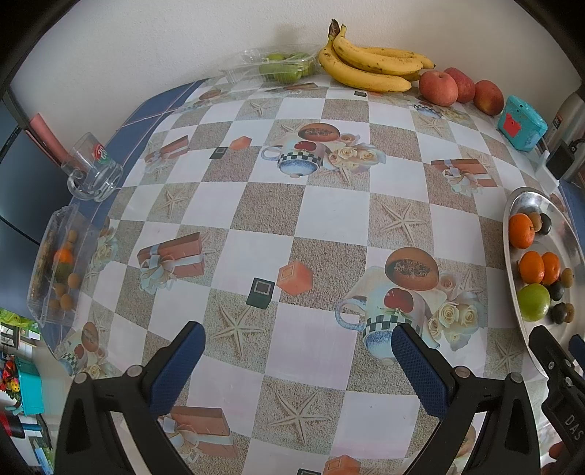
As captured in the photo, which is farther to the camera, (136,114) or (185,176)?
(136,114)

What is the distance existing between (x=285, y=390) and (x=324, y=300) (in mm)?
80

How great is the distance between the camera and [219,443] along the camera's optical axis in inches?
5.52

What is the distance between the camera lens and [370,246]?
0.19m

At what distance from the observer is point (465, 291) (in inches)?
6.43

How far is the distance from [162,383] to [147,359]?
0.16 meters

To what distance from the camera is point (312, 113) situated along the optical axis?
0.894 feet

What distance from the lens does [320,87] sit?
309mm

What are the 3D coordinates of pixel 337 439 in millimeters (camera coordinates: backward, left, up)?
(-134, -33, -146)

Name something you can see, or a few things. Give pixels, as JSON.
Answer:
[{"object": "tray", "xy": [520, 204]}, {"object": "glass mug", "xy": [93, 171]}]

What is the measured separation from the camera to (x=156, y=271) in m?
0.21

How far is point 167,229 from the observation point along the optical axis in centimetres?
23.0

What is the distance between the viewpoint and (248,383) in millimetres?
161

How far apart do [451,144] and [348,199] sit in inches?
7.48

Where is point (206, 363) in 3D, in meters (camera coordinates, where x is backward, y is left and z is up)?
(-0.170, 0.079, -0.094)

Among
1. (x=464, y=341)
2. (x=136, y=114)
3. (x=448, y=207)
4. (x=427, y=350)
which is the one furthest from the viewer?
(x=136, y=114)

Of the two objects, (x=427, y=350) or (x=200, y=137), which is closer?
(x=427, y=350)

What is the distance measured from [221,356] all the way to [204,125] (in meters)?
0.33
